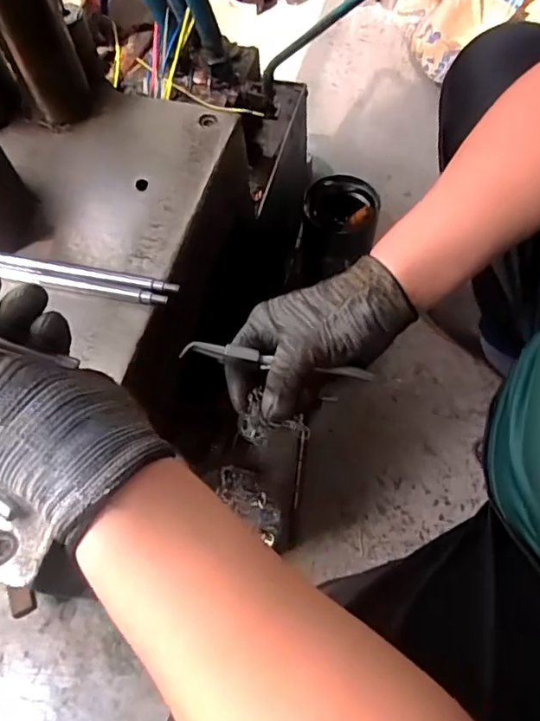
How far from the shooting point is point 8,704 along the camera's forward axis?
2.448 ft

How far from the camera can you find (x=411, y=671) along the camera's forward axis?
0.918ft

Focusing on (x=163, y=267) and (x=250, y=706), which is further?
(x=163, y=267)

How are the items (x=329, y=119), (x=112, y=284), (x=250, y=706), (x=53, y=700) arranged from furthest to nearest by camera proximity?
(x=329, y=119), (x=53, y=700), (x=112, y=284), (x=250, y=706)

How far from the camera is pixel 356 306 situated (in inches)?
15.43

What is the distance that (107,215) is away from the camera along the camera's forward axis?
49.9 cm

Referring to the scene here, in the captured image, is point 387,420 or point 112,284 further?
point 387,420

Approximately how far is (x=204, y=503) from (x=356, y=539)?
1.859ft

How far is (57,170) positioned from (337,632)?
471mm

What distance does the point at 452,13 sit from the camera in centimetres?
97.1

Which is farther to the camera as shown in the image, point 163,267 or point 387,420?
point 387,420

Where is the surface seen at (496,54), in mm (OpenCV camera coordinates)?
(230, -313, 527)

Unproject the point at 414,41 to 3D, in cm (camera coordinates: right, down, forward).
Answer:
(27.8, -61.9, 99.8)

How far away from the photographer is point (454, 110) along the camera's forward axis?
552 mm

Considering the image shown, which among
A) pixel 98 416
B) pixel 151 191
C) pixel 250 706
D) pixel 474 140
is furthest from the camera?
pixel 151 191

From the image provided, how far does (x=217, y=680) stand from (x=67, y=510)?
3.60 inches

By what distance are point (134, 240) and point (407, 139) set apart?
32.89 inches

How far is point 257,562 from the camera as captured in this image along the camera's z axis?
27.0 cm

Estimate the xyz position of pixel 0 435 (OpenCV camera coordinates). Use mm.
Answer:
(-112, 29, 237)

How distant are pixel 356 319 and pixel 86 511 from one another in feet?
0.734

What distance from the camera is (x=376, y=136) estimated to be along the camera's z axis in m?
1.126

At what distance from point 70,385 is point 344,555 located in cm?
62.1

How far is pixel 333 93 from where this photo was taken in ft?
3.840
